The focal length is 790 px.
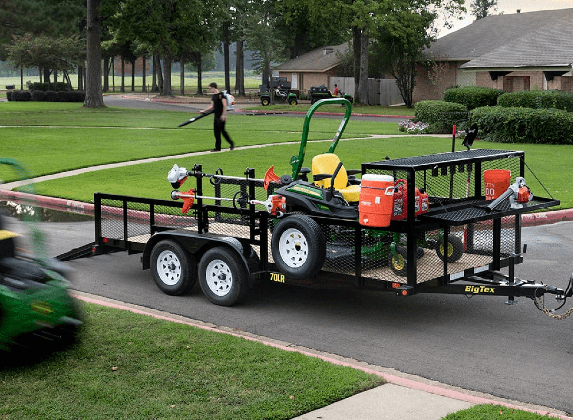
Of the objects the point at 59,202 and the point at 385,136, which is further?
the point at 385,136

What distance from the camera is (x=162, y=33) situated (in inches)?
1733

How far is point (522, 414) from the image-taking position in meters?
5.73

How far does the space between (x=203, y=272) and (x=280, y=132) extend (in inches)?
876

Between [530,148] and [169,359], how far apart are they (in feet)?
67.4

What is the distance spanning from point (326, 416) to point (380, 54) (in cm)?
5508

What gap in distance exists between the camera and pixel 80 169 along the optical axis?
20.8 meters

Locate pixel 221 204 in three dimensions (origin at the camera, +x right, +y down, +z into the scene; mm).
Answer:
(-1039, -86, 12540)

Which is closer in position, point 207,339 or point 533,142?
point 207,339

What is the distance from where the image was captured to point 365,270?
819 cm

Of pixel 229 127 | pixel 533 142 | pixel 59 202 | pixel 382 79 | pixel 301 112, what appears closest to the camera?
pixel 59 202

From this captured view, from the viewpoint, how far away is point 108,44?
7457 centimetres

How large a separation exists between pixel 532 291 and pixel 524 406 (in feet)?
6.12

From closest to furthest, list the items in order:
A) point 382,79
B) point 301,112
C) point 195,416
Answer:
point 195,416 < point 301,112 < point 382,79

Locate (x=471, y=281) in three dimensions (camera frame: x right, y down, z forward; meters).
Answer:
(1.94, 0.75, 8.20)

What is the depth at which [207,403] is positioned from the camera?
6038mm

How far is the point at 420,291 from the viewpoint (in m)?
7.80

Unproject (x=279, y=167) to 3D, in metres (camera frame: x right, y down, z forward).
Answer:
(-0.17, -1.07, 19.85)

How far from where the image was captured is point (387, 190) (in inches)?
295

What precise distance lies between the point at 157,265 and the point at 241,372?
318 centimetres

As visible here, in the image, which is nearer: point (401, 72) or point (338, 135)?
point (338, 135)

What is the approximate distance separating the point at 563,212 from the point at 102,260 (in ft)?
27.5

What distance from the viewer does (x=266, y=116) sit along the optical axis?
1765 inches
